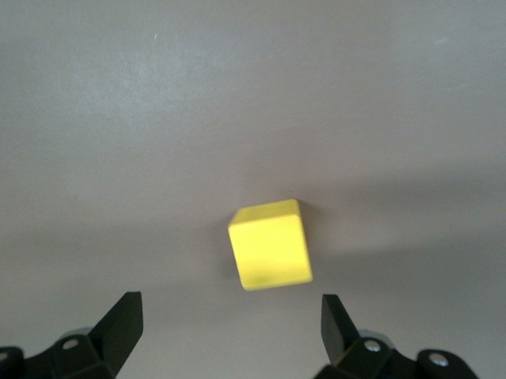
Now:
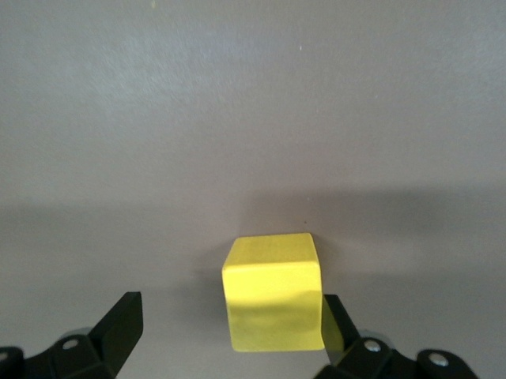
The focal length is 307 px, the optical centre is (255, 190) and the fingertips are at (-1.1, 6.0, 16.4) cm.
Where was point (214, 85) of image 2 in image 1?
[208, 92]
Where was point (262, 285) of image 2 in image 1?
[259, 236]
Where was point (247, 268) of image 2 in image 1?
[248, 224]
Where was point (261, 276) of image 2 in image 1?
[258, 230]
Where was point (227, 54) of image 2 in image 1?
[216, 67]
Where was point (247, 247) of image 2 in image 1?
[247, 213]
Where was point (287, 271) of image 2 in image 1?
[277, 224]
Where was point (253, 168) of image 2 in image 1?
[245, 153]
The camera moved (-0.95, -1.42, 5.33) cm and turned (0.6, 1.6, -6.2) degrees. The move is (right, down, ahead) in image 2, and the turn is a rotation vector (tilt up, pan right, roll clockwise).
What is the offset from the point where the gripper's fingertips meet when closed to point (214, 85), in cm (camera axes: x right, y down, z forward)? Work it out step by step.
Same point in image 1: (208, 92)
Lens distortion: small
Without the rotation = (208, 92) rotated by (-0.6, -1.6, 6.2) degrees = (210, 90)
Disparity in y = 90 - 85 = 5 px, too small to triangulate
Depth by eye ~ 18.5 cm
Right of the camera = (x - centre x) * depth / focal length = (214 - 255) * 18.5 / 307 = -2.5 cm
Down from the camera = (y - centre y) * depth / focal length = (85 - 190) * 18.5 / 307 = -6.3 cm
From the fingertips = (right, down, depth) - fingertips = (-2.5, -6.3, 18.5) - (-1.1, 6.0, 16.4) = (-1.4, -12.3, 2.1) cm
Between the fingers? no
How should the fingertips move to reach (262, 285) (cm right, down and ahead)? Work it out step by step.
Same point in image 1: (259, 236)
Lens distortion: small
Without the rotation = (259, 236) rotated by (-0.6, -1.6, 6.2) degrees = (245, 239)
Disparity in y = 239 - 285 = -46 px
Pixels from centre = 239 - 190 = 49 px
Depth = (focal length * move down - pixels from centre * move ahead) / disparity = (307 * (-1.42) - 49 * 5.33) / (-46) = (-435.94 - 261.17) / (-46) = -697.11 / (-46) = 15.2 cm
Right of the camera = (x - centre x) * depth / focal length = (262 - 255) * 15.2 / 307 = 0.3 cm
Down from the camera = (y - centre y) * depth / focal length = (285 - 190) * 15.2 / 307 = 4.7 cm
From the fingertips = (right, down, depth) - fingertips = (0.3, 4.7, 15.2) - (-1.1, 6.0, 16.4) = (1.4, -1.3, -1.2) cm
Between the fingers? maybe
